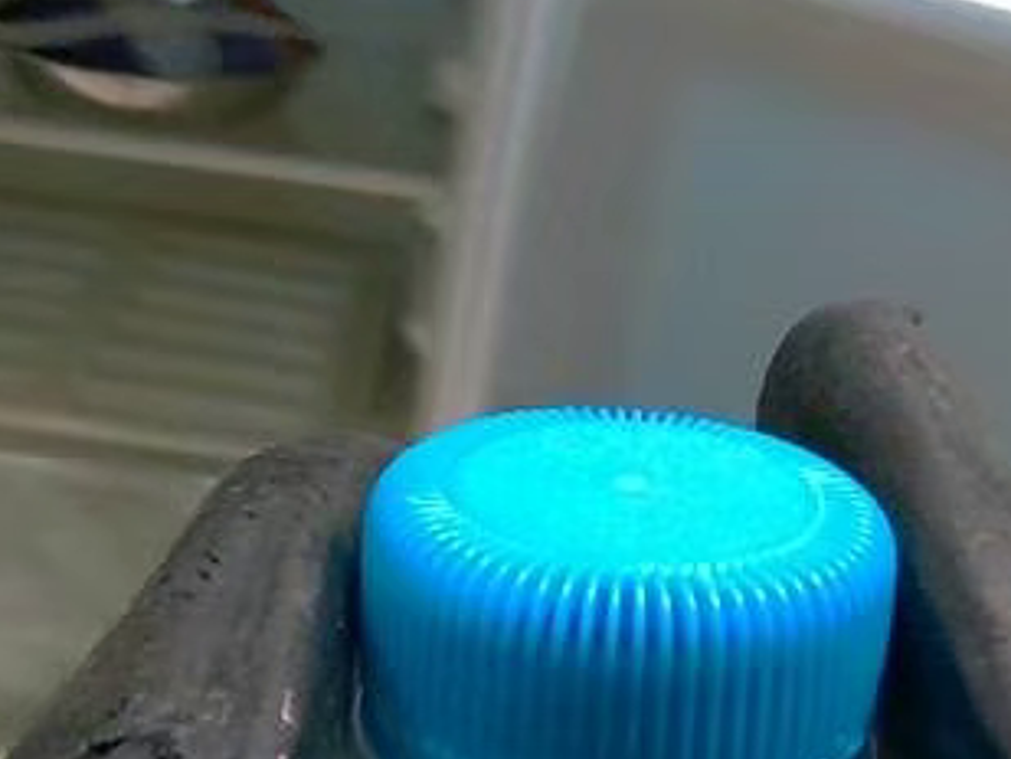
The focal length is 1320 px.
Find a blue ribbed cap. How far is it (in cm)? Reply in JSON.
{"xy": [626, 610], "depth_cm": 6.5}
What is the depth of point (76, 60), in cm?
59.4
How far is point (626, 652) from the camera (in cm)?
6.4
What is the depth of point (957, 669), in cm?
6.6
